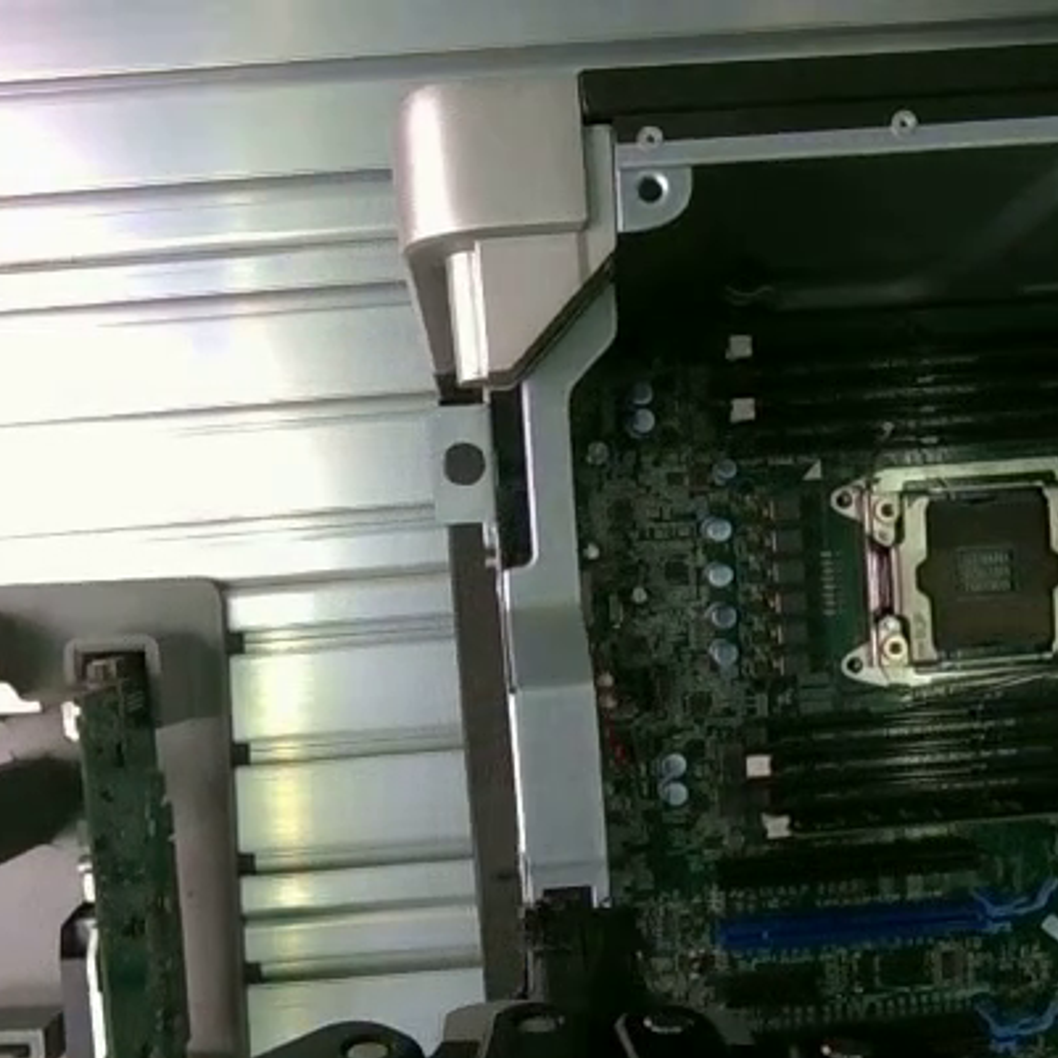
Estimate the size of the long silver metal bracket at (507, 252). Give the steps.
Real span ≈ 5.7 cm
Edge pixels: (500, 79), (513, 380)
Span in the image = √((513 - 500)² + (380 - 79)²) = 301 px
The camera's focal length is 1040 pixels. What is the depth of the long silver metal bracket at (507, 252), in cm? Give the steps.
Depth = focal length × real span / span in the image = 1040 × 5.7 / 301 = 19.7 cm
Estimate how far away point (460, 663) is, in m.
0.355
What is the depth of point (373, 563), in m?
0.366
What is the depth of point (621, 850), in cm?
35.5
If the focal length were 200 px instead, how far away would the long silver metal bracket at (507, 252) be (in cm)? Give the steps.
Depth = focal length × real span / span in the image = 200 × 5.7 / 301 = 3.8 cm
